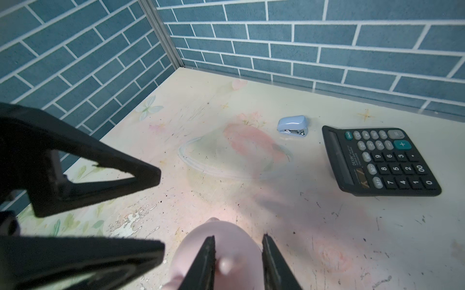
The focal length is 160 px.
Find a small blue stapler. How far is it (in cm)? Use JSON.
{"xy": [291, 125], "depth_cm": 34.0}
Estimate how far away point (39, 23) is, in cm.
40.1
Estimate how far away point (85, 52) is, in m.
0.478
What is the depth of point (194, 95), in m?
0.535
